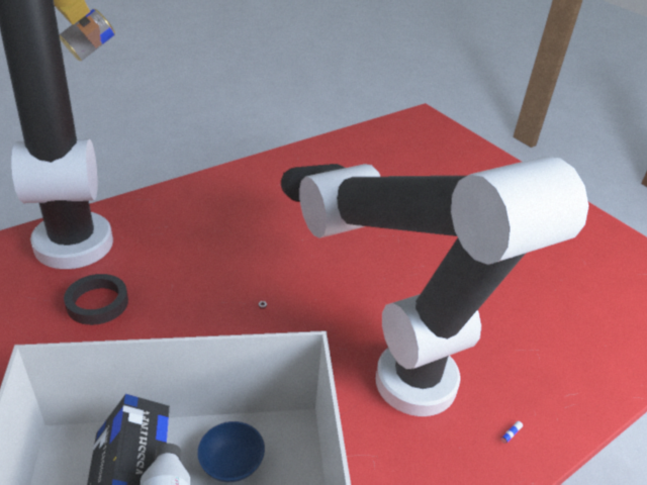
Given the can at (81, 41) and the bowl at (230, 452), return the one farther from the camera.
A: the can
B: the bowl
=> A
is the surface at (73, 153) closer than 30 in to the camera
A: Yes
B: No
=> B
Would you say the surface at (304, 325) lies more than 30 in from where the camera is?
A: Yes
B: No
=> A
